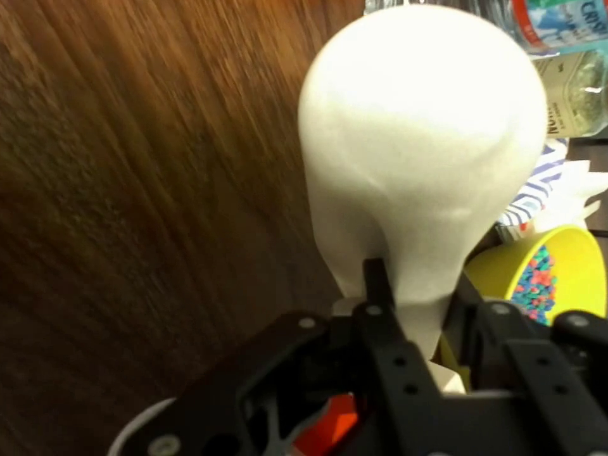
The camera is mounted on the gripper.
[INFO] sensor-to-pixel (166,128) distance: 8.5in.
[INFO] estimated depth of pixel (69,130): 7.6in.
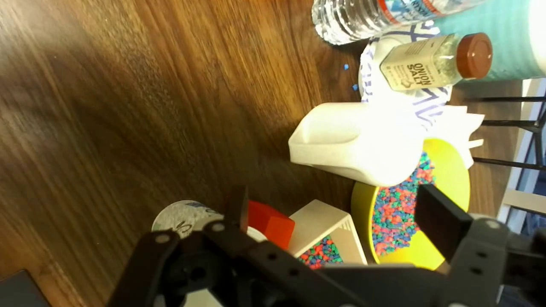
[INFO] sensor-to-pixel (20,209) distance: 9.5in.
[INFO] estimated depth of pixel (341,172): 11.8in.
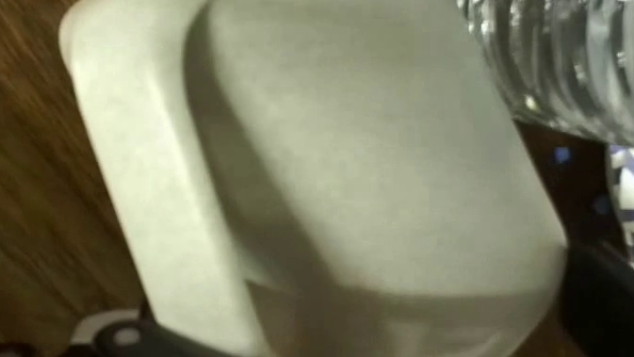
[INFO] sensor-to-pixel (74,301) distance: 7.6in.
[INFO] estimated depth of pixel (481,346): 5.8in.
